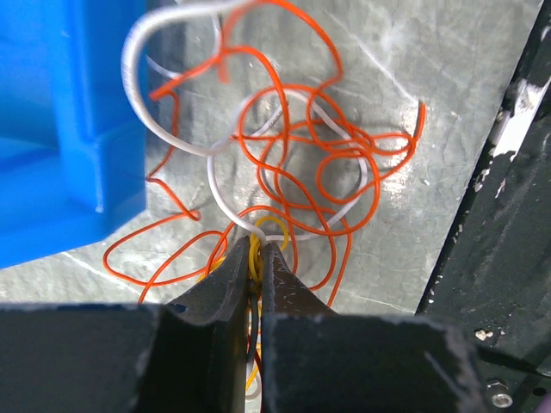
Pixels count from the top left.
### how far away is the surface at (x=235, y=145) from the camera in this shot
About 165 millimeters

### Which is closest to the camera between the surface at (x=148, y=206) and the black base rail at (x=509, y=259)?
The black base rail at (x=509, y=259)

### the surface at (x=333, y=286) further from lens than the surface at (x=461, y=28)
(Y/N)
Y

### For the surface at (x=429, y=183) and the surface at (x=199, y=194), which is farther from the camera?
The surface at (x=199, y=194)

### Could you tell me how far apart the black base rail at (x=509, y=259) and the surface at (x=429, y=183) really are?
About 54 millimeters

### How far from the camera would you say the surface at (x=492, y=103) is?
About 136 millimeters

